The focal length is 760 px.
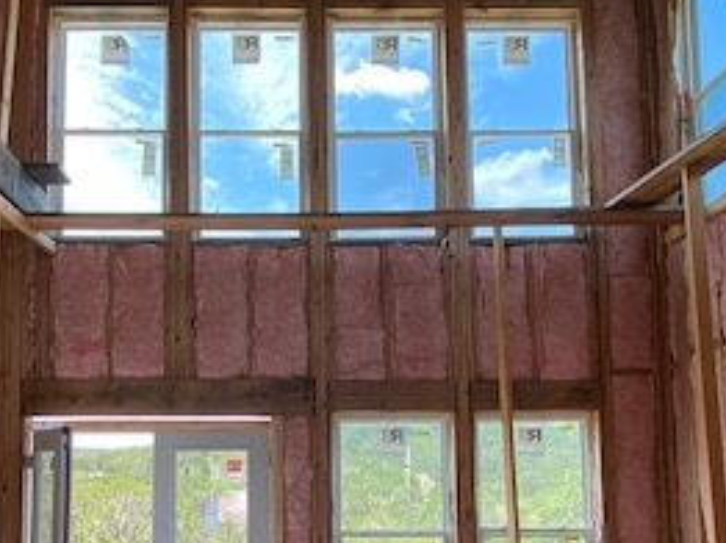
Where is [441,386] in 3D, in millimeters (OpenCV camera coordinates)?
(599, 943, 5922)

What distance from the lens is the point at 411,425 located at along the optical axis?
19.7ft

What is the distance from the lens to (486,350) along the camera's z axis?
238 inches

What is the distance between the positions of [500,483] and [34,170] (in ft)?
13.7

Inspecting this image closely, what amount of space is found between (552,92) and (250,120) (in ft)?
8.25

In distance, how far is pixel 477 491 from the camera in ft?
19.0

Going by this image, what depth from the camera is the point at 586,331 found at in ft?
20.2

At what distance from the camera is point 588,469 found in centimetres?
600

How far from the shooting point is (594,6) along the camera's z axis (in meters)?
6.87

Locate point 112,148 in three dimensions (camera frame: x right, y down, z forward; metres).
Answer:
(-2.07, -0.94, 6.31)

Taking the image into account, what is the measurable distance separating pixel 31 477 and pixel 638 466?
471 centimetres

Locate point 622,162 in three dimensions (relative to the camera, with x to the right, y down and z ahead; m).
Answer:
(2.06, -0.80, 6.57)

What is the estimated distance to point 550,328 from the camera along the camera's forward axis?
20.2 ft

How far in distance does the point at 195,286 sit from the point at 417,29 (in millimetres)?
2867

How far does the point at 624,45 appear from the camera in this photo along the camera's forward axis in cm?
680

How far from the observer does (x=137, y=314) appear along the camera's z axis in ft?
19.4

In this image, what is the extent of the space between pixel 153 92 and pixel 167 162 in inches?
25.0

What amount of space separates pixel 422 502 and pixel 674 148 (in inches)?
133
